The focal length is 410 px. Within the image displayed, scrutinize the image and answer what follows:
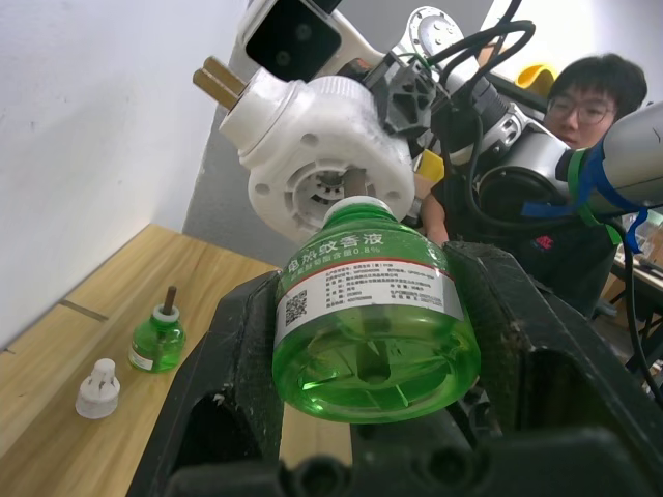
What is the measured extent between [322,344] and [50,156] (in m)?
0.301

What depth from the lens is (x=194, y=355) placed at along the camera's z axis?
0.230ft

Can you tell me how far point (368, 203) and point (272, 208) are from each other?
0.162 ft

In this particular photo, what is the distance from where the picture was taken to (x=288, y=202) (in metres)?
0.147

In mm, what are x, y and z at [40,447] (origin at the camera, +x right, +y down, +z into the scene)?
(-181, 122, 245)

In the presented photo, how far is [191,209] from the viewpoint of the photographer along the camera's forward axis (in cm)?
78.6

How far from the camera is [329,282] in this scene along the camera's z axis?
0.077 m

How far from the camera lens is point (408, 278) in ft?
0.250

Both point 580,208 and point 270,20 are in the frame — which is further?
point 580,208

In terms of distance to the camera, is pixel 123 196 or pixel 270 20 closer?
pixel 270 20

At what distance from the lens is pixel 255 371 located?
0.236 feet

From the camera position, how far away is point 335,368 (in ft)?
0.257

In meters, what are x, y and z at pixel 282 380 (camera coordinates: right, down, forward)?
(-0.010, 0.026, 0.079)

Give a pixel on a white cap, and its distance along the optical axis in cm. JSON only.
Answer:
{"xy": [98, 388], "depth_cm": 27.0}

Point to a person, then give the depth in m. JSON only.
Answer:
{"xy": [596, 93], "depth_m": 0.881}

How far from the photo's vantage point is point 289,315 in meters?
0.079

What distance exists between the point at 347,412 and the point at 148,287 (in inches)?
14.95

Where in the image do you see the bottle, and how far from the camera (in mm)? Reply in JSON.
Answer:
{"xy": [372, 316], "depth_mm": 71}

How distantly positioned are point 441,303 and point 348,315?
0.018 metres

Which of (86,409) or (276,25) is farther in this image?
(86,409)
